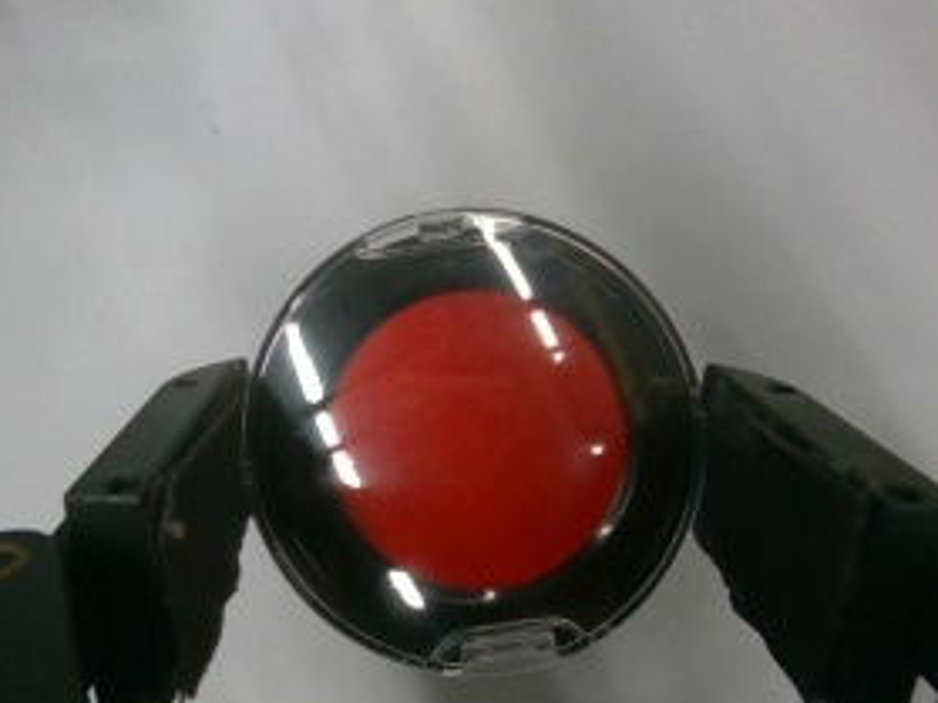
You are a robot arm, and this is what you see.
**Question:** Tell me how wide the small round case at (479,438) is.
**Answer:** Approximately 51 millimetres.

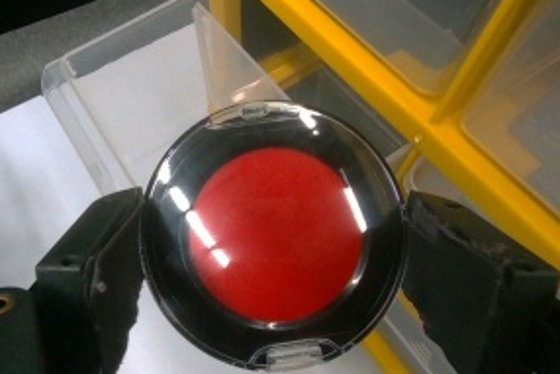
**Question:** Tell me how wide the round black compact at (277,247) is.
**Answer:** Approximately 52 millimetres.

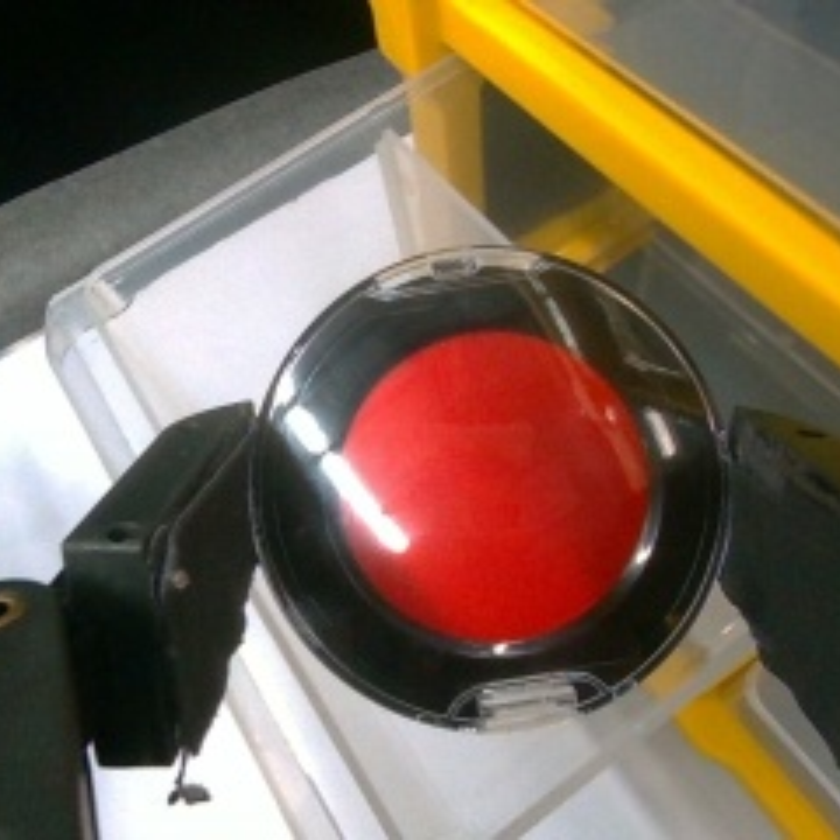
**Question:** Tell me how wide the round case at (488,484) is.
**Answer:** Approximately 52 millimetres.

